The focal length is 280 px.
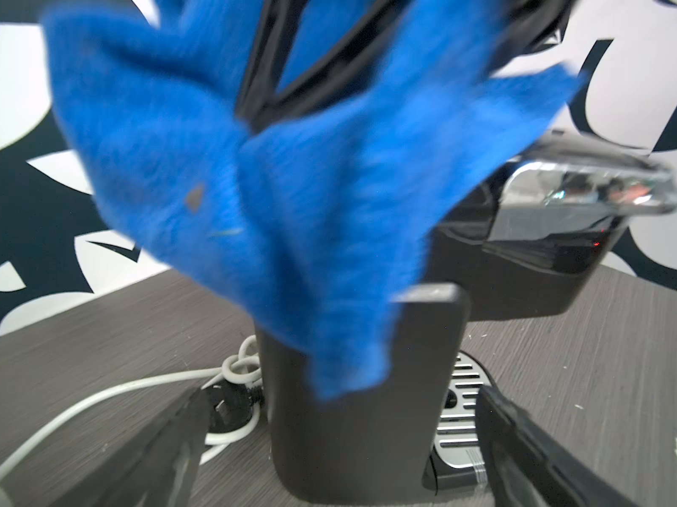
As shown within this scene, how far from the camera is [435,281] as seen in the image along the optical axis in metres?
0.125

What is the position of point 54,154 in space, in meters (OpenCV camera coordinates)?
(-0.342, -0.112, 0.332)

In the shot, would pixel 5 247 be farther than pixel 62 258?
No

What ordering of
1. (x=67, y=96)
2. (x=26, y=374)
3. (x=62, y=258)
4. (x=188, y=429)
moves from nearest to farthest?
(x=67, y=96) → (x=188, y=429) → (x=26, y=374) → (x=62, y=258)

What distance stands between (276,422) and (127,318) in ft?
0.920

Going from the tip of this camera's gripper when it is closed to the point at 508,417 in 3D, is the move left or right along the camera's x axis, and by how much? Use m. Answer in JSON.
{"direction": "right", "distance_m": 0.048}

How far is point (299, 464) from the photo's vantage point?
19.3cm

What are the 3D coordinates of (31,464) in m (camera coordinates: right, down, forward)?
(-0.246, 0.158, 0.229)

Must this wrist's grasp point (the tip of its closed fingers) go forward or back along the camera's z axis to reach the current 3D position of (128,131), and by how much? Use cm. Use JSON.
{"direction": "back", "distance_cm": 3.1}

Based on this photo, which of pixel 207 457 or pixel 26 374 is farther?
pixel 26 374

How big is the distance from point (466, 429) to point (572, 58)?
0.562 m

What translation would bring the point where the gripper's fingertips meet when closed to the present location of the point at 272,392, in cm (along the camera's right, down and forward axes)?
(-3.9, 3.1, 7.7)

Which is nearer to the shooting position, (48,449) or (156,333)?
(48,449)

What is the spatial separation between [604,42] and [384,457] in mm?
621

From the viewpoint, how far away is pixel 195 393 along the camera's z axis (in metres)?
0.088

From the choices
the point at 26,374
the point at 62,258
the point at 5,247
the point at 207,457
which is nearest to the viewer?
the point at 207,457

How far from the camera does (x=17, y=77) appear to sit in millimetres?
290

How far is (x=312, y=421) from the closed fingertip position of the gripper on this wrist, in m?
0.083

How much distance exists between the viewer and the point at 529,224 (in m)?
0.115

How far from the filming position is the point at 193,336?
13.22 inches

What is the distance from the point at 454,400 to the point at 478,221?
206 mm

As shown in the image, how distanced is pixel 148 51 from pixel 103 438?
309mm

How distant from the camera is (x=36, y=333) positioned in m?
0.330

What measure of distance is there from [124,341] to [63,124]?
341 mm

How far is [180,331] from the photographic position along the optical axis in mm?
341

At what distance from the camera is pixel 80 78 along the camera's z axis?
62 millimetres

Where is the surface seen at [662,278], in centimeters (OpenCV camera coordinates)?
(54.4, 3.9, 48.4)
